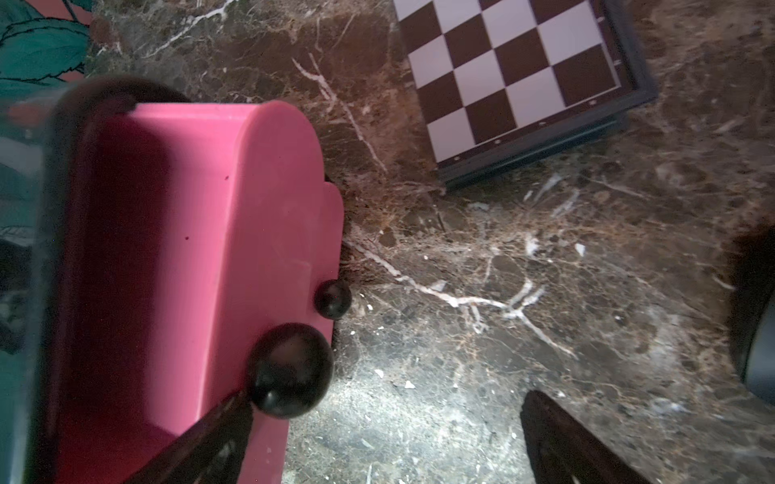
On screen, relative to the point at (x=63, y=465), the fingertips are higher.
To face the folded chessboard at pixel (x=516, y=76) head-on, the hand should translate 0.085 m right and 0.103 m up.
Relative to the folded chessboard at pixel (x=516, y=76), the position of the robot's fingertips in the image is lower.
